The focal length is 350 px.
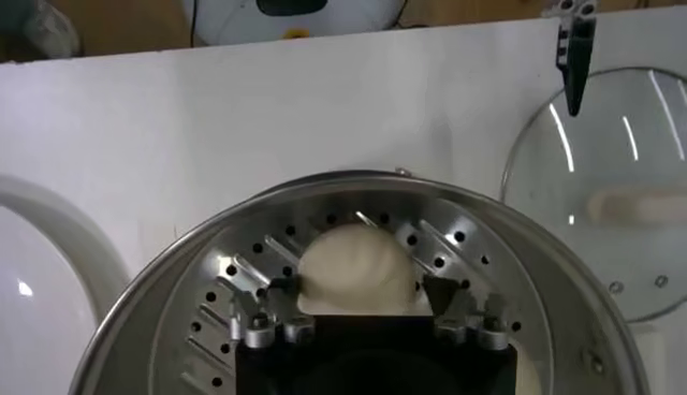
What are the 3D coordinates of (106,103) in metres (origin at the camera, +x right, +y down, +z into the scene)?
(-0.247, -0.098, 0.357)

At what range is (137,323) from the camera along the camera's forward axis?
0.190 meters

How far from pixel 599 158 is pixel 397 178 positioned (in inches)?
13.60

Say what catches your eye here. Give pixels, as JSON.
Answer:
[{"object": "bun", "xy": [357, 271]}]

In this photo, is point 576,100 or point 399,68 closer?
point 576,100

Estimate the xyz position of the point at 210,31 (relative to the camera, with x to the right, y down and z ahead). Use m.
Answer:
(-0.324, -0.396, 0.828)

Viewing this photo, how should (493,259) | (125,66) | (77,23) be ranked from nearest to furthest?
(493,259) → (125,66) → (77,23)

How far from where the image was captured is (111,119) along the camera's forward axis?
1.176 feet

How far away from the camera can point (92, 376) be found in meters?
0.168

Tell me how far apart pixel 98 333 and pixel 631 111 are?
0.517 metres

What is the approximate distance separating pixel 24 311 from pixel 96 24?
1069mm

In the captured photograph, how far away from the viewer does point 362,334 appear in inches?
5.89

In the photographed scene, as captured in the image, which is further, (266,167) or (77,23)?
(77,23)

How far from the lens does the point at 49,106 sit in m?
0.354

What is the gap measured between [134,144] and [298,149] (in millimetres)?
170

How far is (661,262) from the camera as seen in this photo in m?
0.402

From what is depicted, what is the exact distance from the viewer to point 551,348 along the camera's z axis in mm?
238

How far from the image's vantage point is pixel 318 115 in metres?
0.373
